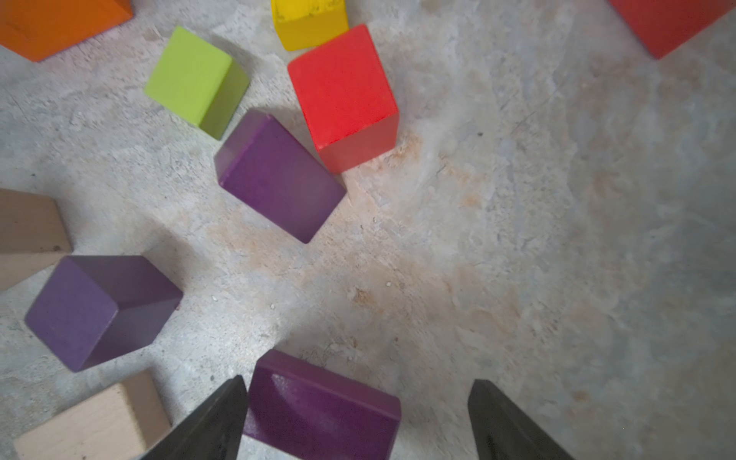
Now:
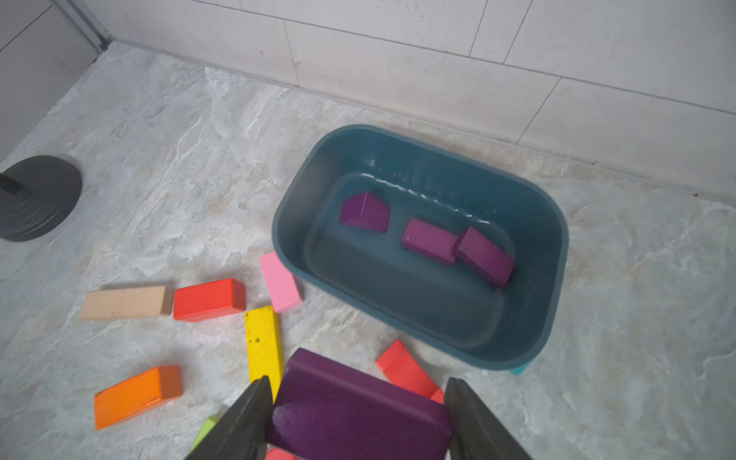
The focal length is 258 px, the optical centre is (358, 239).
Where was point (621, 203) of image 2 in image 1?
out of view
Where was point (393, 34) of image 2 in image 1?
out of view
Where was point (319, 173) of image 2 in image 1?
out of view
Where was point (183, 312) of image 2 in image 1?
out of view
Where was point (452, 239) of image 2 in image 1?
out of view
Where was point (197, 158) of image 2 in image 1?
out of view
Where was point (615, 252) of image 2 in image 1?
out of view
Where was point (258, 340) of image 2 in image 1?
out of view
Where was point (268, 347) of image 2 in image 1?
out of view
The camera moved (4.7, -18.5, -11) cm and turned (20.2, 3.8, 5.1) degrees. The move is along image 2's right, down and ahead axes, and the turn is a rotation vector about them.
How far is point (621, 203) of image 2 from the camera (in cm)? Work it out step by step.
Match in image 1: out of view, so can't triangulate
Depth ≈ 29.4 cm
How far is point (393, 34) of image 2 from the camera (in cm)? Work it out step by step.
Match in image 1: out of view, so can't triangulate
Depth ≈ 30.1 cm
